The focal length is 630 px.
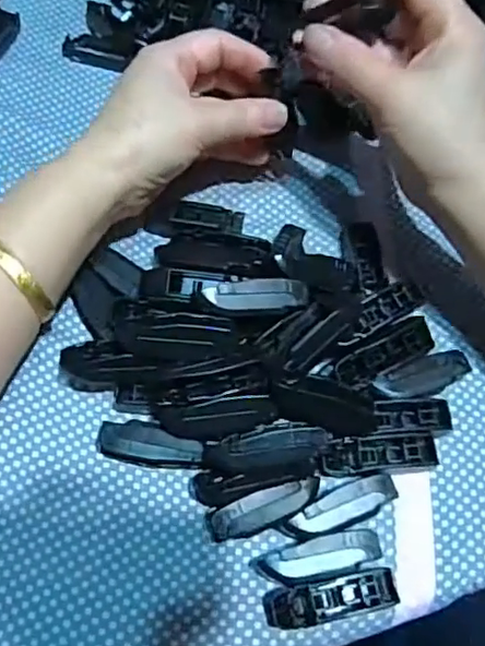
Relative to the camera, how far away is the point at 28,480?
11.74 inches

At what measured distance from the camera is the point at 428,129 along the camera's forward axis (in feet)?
0.930

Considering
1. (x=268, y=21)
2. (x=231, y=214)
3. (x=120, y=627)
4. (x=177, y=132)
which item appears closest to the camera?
(x=120, y=627)

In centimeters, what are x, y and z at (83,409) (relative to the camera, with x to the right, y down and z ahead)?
(-8.1, 4.4, 31.6)

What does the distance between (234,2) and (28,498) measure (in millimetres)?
323

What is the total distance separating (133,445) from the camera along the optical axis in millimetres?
300

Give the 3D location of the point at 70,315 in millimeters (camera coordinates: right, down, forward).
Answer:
(-93, -3, 339)

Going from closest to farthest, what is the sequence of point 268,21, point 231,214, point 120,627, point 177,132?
point 120,627
point 177,132
point 231,214
point 268,21

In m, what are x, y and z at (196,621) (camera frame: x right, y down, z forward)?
(-0.021, 0.133, 0.277)

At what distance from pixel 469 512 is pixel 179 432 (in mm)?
146

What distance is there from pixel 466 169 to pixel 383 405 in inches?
4.71

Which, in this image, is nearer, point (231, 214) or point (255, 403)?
point (255, 403)

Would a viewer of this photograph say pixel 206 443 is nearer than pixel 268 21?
Yes

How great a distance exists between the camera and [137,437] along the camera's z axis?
0.986 feet

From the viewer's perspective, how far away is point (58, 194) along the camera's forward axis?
0.289 m

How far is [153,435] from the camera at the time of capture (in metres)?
0.301

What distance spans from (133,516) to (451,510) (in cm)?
15.4

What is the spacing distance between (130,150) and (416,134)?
132mm

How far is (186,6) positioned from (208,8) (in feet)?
0.049

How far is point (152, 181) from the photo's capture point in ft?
1.020

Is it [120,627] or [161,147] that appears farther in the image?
[161,147]

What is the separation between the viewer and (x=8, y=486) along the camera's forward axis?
0.972ft

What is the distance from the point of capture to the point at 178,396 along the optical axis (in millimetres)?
299
